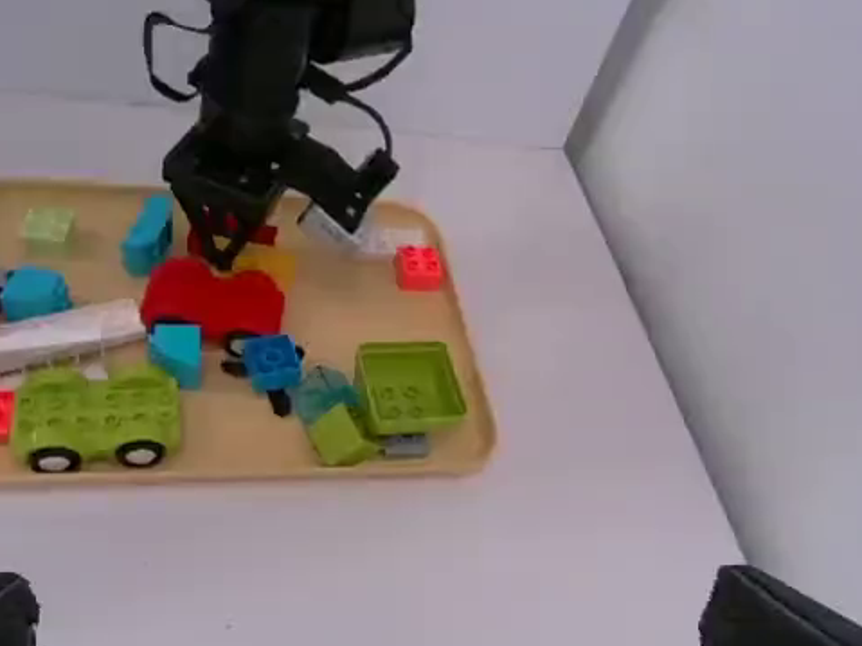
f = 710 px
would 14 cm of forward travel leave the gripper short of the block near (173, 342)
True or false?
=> True
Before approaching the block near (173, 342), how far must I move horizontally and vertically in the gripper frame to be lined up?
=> Left: 12.9 cm / down: 12.2 cm
